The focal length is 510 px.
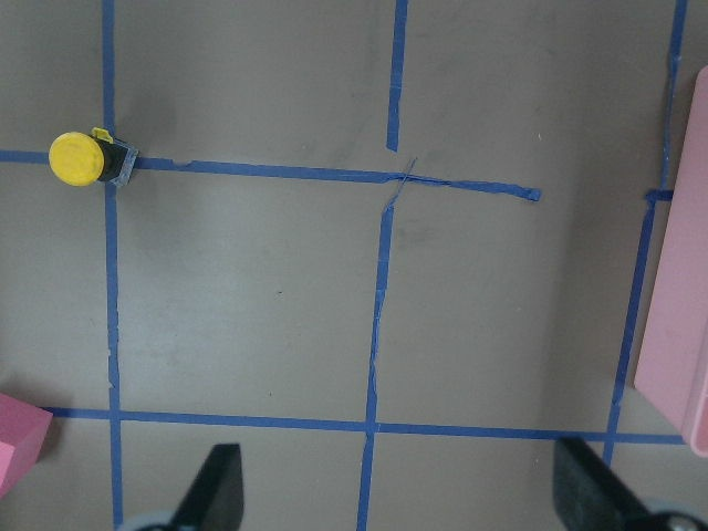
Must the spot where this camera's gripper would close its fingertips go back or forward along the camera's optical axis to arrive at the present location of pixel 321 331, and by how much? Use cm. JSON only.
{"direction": "forward", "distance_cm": 31.5}

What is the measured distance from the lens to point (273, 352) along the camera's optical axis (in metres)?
0.479

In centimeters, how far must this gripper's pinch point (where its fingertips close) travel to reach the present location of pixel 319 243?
31.3

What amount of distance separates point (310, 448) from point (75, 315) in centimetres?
25.1

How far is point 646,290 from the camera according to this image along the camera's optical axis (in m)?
0.474

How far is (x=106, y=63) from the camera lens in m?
0.427

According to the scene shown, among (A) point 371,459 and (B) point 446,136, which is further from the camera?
(A) point 371,459

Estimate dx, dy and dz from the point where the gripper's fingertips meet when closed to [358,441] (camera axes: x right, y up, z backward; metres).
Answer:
(-0.009, -0.112, -0.338)

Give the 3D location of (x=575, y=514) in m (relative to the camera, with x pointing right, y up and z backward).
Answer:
(0.056, -0.063, -0.131)

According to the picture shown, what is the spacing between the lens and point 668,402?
43.1 centimetres

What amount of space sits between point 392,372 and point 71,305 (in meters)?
0.301

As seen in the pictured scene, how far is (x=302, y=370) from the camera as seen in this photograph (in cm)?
48.3

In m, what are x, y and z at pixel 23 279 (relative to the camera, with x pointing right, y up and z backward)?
(-0.299, -0.011, -0.461)

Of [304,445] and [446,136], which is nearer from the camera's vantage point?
[446,136]

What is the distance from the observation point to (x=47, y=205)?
44.9cm

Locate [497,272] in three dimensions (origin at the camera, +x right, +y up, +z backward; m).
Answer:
(0.129, -0.005, -0.468)

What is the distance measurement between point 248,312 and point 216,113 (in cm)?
17.7

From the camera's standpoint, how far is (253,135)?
441mm

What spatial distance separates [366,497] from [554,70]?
1.420 feet

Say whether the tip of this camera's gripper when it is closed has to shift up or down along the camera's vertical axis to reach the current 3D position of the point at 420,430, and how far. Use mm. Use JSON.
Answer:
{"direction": "down", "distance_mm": 101}

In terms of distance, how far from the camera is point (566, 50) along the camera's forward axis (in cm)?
43.2

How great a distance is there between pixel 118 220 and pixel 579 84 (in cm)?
41.6

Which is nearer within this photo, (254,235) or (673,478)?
(254,235)

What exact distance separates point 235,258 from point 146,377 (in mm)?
143

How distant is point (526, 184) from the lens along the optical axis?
45.3cm
